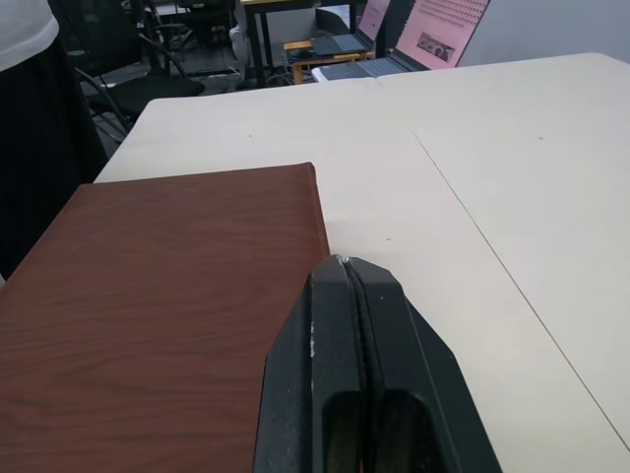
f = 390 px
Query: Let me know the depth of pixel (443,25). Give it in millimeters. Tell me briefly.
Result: Looks like 949mm.
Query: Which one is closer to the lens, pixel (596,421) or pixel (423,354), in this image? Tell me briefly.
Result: Pixel (423,354) is the nearer one.
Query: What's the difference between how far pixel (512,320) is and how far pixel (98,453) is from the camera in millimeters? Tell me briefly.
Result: 107mm behind.
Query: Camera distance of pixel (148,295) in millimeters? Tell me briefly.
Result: Approximately 202mm.
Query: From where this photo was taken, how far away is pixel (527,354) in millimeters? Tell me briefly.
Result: About 228mm.
